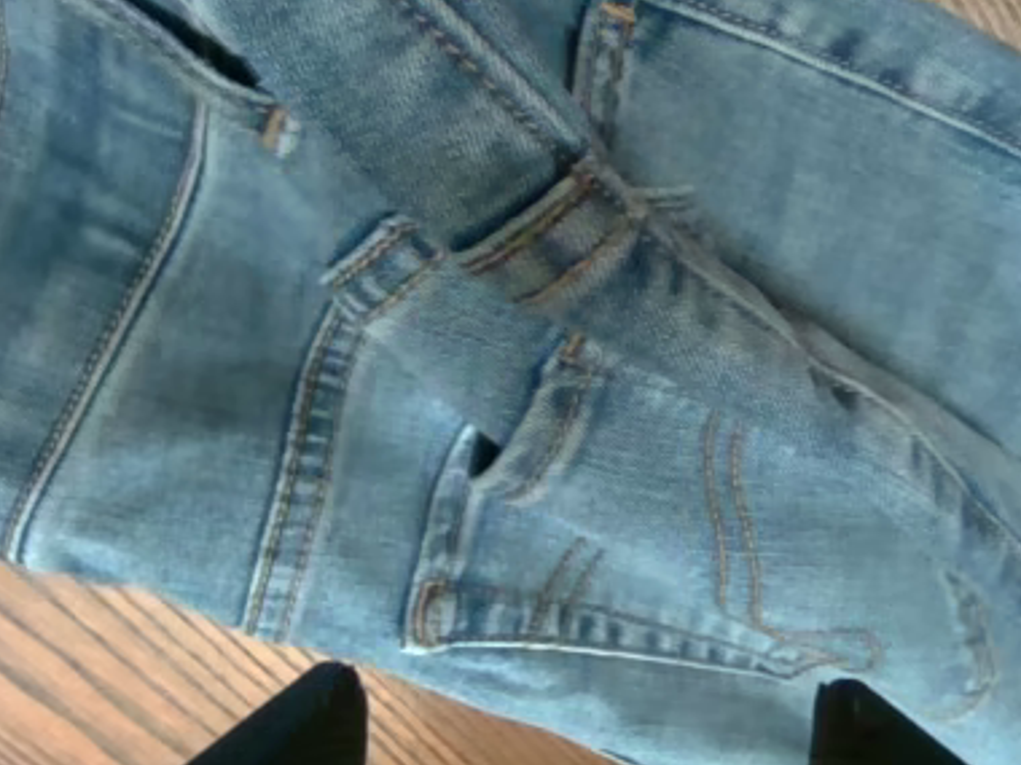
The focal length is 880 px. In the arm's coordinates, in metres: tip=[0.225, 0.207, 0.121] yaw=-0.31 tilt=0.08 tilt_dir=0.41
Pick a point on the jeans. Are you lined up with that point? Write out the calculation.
Jeans: at (546, 310)
Where the gripper would land: (561, 371)
Error right in the picture ≈ -0.003 m
Error up in the picture ≈ 0.014 m
Picture right, in the arm's axes = (cos(yaw), sin(yaw)) = (cos(-0.31), sin(-0.31)) = (0.952, -0.305)
Picture up, in the arm's axes = (-sin(yaw), cos(yaw)) = (0.305, 0.952)
Move = error right × picture right + error up × picture up = -0.003 × (0.952, -0.305) + 0.014 × (0.305, 0.952) = (0.001, 0.014) m
Goal = tip + move = (0.225, 0.207) + (0.001, 0.014) = (0.226, 0.221) m
Distance to move = √(0.001² + 0.014²) = 0.014 m
Lined up (within 0.02 m)? 0.014 < 0.02, so yes
